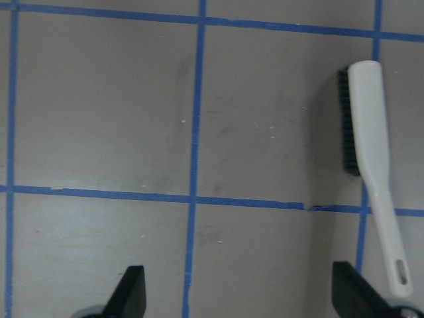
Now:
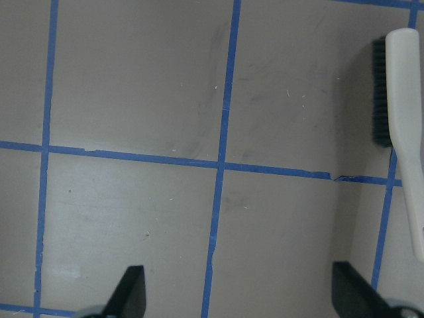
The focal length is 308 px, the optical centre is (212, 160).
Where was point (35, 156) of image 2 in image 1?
[1, 197]
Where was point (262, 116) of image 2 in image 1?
[232, 149]
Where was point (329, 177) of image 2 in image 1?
[302, 208]
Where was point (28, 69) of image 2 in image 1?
out of view
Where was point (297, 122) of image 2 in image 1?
[267, 153]
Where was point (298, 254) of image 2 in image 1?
[275, 286]
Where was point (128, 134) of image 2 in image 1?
[96, 171]
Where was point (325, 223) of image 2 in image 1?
[300, 254]
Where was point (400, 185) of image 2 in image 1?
[372, 214]
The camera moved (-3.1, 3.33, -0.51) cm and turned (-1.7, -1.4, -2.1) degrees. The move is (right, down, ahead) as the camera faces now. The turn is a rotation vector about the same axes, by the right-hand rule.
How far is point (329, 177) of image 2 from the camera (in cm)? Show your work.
In image 1: (302, 208)
Lens distortion: small
With the camera's turn undone = (302, 208) rotated by (1.7, 1.4, 2.1) degrees = (308, 202)
Disparity in y = 202 - 177 = 25 px
Pixels from centre = 202 - 160 = 42 px
Depth = (focal length * move down - pixels from centre * move ahead) / disparity = (308 * 3.33 - 42 * (-0.51)) / 25 = (1025.64 - (-21.42)) / 25 = 1047.06 / 25 = 41.9 cm
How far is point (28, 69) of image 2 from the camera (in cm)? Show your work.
In image 1: out of view, so can't triangulate
Depth by eye: about 41.4 cm
